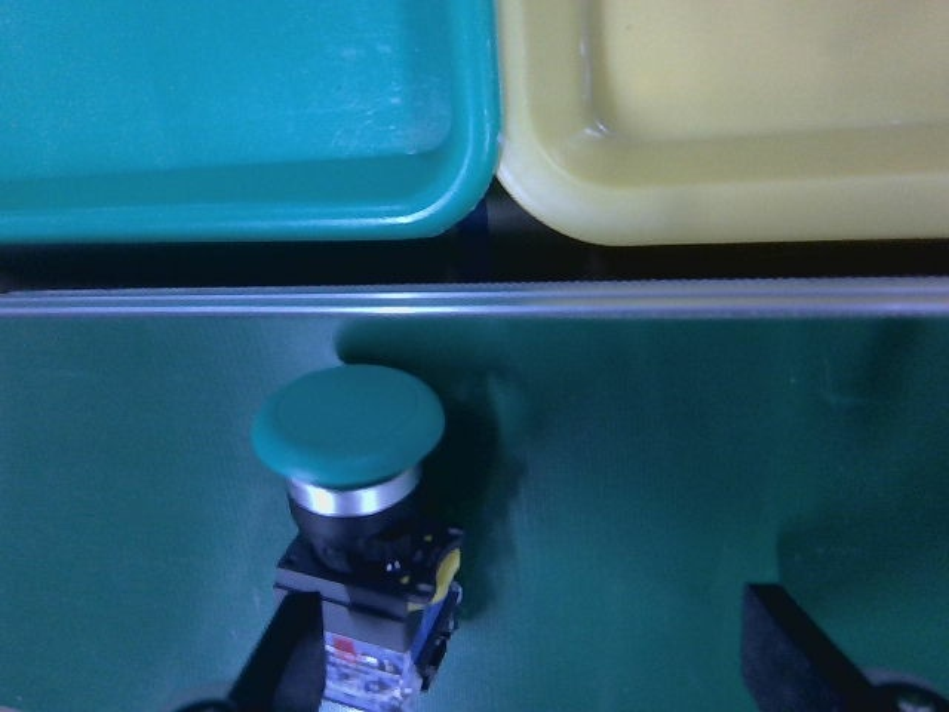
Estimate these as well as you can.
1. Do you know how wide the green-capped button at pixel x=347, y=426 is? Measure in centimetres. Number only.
4.0
